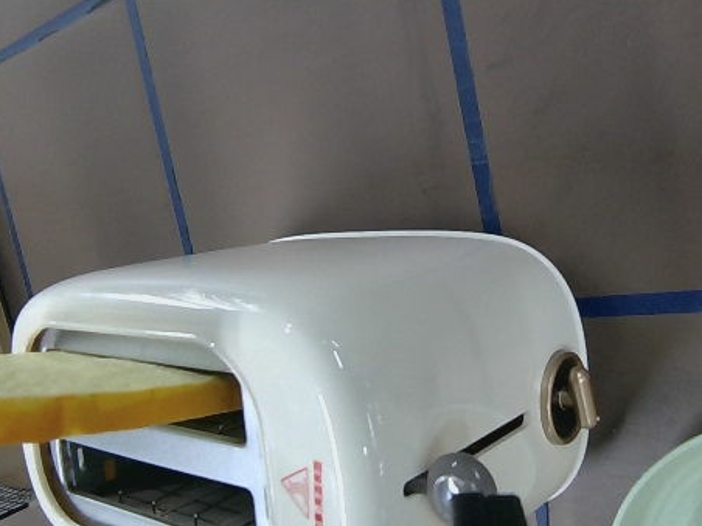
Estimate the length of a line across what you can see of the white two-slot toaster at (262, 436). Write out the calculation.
Physical size ≈ 24.6 cm
Edge pixels: (28, 462), (568, 403)
Size in pixels = √((568 − 28)² + (462 − 403)²) = 543 px
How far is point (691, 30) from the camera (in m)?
0.29
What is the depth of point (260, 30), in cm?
42.0
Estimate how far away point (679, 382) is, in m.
0.32
